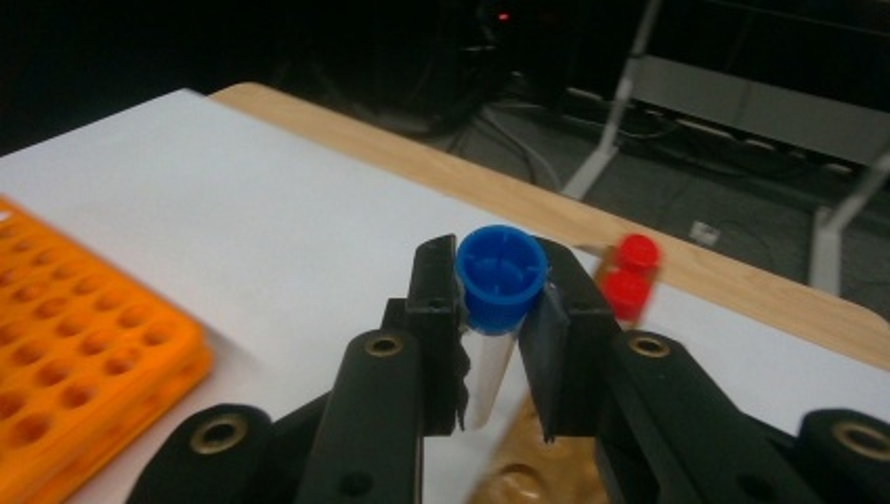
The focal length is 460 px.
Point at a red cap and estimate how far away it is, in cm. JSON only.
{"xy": [626, 286], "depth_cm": 19.7}
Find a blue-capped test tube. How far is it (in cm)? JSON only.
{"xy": [502, 259], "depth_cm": 9.1}
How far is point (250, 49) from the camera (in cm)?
144.9
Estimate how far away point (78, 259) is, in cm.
29.7
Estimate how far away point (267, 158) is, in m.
0.486
